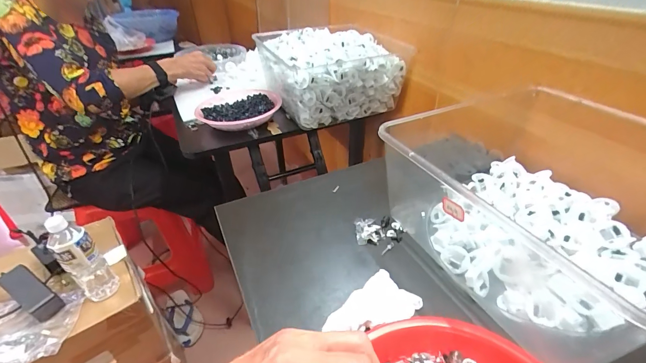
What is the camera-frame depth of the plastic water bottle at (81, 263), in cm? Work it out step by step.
Opposite edges: (49, 216), (110, 296)
Real span across the view ≈ 20.2 cm
Span in the image = √((110 - 49)² + (296 - 216)²) = 101 px
Focal length ≈ 320 px
Distance = focal length × real span / span in the image = 320 × 20.2 / 101 = 64.0 cm
